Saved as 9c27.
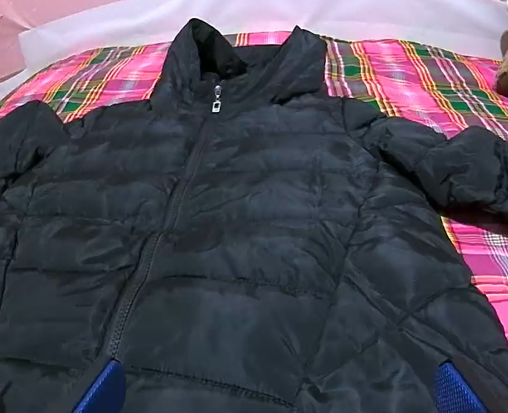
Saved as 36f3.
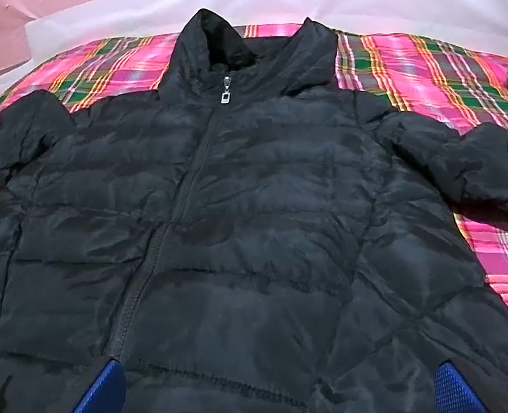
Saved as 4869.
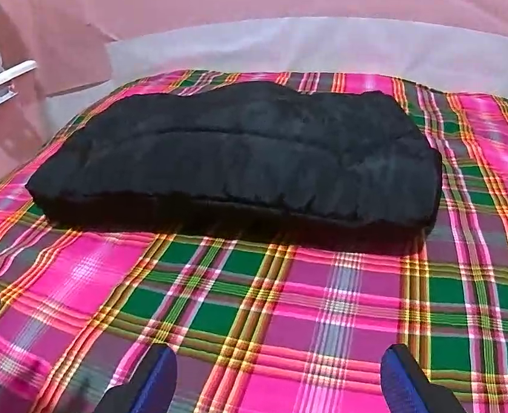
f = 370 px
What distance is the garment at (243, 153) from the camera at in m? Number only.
0.380
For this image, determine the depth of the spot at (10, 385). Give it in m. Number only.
0.248
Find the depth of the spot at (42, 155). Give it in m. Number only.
0.677
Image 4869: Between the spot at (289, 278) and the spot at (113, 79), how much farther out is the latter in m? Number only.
0.768
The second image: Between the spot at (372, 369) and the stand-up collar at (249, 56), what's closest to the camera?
spot at (372, 369)
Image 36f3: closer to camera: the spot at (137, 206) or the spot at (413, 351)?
spot at (413, 351)
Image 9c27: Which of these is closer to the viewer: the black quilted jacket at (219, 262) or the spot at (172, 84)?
black quilted jacket at (219, 262)
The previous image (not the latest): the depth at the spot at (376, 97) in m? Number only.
0.466
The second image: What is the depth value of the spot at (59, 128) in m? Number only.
0.423
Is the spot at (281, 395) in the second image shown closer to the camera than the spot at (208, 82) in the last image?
Yes.
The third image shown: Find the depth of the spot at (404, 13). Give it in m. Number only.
0.757
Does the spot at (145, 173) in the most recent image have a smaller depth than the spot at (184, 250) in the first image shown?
No.
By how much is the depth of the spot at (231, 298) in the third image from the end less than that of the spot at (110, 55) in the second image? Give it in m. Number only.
0.584
